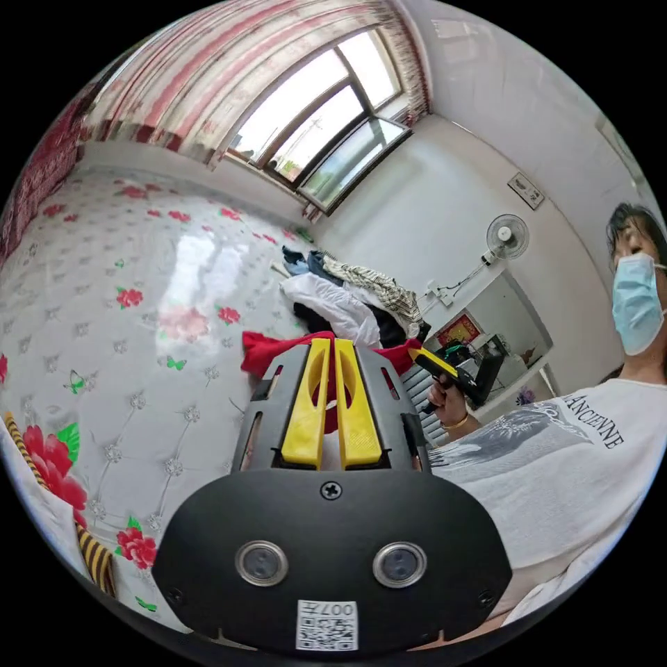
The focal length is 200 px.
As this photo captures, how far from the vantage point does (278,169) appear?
1449 millimetres

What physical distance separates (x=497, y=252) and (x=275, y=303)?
1.96m

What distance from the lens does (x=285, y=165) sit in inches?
57.06

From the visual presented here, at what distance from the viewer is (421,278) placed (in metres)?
1.76

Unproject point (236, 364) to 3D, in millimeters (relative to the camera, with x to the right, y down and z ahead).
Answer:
(-238, 61, 435)

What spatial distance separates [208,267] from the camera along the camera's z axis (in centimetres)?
58.5

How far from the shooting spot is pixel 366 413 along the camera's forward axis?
75 mm

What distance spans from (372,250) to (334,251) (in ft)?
1.43

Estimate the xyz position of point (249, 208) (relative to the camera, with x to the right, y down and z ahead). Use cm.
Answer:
(-72.1, -109.6, 133.1)

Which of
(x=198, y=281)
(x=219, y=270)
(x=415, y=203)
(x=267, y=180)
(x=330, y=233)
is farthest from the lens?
(x=330, y=233)

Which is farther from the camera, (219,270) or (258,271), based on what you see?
(258,271)

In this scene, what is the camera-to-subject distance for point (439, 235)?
1.57 m

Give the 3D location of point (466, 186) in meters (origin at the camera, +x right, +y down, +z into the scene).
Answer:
(1.287, -1.488, 1.291)

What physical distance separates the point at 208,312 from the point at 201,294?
0.07 m

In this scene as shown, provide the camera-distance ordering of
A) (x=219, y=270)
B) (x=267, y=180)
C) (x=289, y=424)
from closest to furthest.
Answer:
(x=289, y=424) < (x=219, y=270) < (x=267, y=180)

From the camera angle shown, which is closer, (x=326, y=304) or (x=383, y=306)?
(x=326, y=304)

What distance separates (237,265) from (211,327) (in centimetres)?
40.9

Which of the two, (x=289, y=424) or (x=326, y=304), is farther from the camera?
(x=326, y=304)

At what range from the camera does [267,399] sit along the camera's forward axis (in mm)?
80

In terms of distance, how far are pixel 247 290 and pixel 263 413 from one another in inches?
27.10

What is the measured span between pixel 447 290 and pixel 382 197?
1.15m

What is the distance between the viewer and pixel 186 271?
49.5 centimetres

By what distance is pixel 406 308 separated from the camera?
0.82 m
